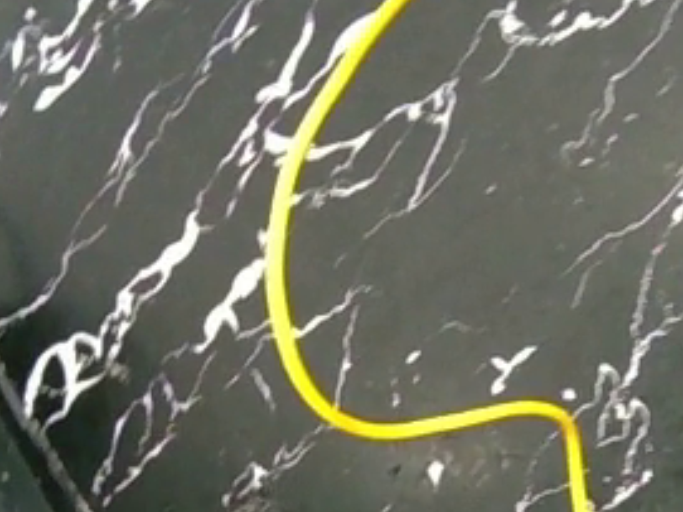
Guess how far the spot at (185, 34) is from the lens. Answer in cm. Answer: 41.7 cm
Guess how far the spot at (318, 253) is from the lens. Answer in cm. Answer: 34.4 cm
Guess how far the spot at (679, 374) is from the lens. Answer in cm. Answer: 26.2 cm
